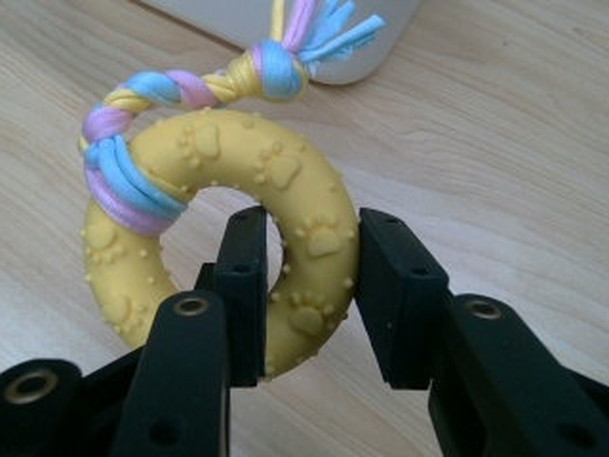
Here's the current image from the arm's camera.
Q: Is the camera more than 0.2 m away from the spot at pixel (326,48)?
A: no
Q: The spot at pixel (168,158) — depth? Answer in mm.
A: approximately 91 mm
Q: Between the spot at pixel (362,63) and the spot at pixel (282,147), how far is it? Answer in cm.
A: approximately 17.3 cm
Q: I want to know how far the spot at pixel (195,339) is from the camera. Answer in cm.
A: approximately 6.2 cm
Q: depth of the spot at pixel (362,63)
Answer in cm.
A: approximately 24.1 cm
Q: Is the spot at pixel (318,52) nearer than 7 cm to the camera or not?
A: no
